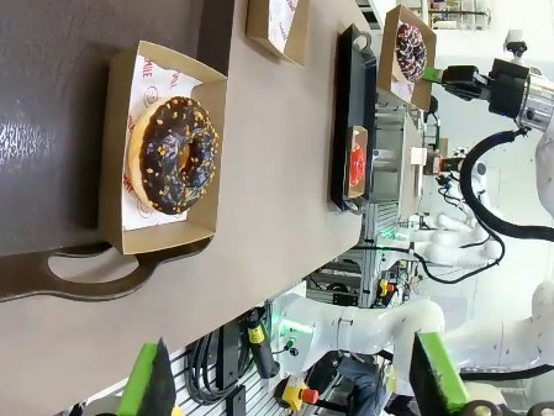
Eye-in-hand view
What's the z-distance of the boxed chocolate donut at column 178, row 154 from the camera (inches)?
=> ~12.8 in
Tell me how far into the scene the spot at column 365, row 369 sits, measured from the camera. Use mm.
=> ~2978 mm
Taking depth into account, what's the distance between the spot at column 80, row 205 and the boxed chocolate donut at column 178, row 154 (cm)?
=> ~8.1 cm
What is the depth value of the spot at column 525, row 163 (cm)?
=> ~414.1 cm
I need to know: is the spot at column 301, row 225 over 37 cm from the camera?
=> yes
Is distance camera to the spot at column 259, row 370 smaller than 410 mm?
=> no
